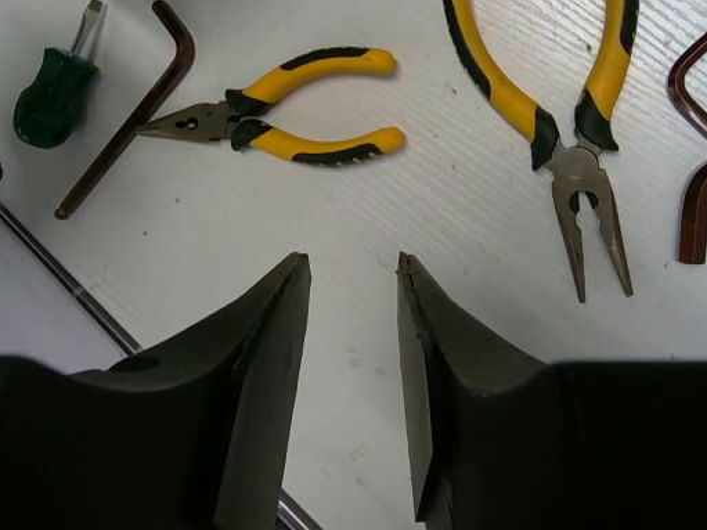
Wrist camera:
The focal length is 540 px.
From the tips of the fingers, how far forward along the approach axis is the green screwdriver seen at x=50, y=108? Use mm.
168 millimeters from the fingertips.
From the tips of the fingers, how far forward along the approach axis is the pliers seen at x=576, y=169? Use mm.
77 millimeters from the fingertips.
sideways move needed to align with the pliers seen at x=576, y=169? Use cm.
Roughly 9.1 centimeters to the right for the pliers seen at x=576, y=169.
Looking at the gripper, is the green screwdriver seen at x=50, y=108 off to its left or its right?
The green screwdriver seen at x=50, y=108? left.
